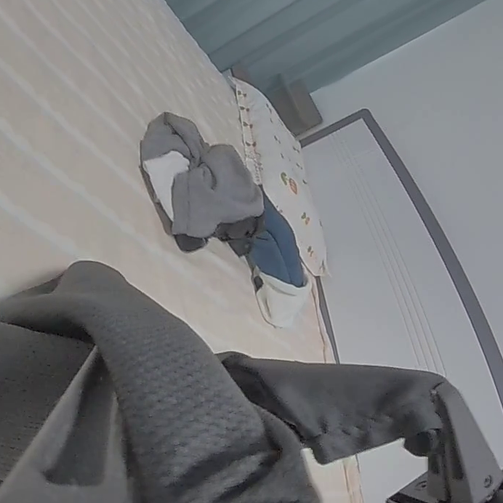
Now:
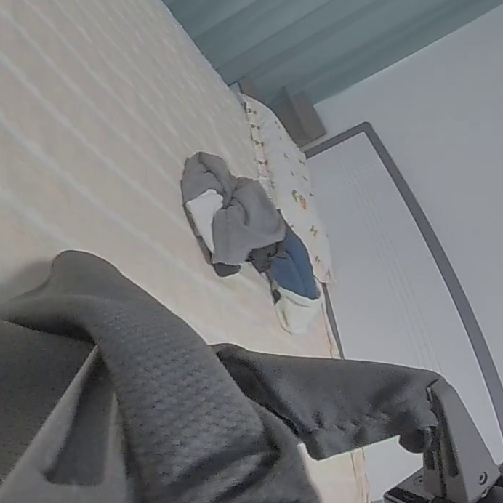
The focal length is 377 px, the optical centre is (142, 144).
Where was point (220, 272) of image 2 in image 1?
[184, 246]
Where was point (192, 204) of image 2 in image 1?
[150, 165]
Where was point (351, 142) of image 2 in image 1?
[348, 130]
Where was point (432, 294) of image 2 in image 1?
[435, 289]
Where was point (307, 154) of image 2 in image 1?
[302, 142]
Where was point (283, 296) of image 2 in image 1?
[266, 283]
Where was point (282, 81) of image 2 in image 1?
[277, 68]
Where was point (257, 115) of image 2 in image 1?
[247, 97]
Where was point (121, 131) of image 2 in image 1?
[65, 75]
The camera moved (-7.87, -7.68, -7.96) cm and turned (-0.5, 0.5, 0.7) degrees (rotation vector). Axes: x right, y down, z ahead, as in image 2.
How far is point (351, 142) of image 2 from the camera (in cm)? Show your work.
Match in image 1: (348, 130)
Lens distortion: too large to triangulate
Estimated depth ≈ 157.4 cm
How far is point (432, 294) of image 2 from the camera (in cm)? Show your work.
Match in image 1: (435, 289)
Lens distortion: too large to triangulate
Estimated depth ≈ 95.5 cm
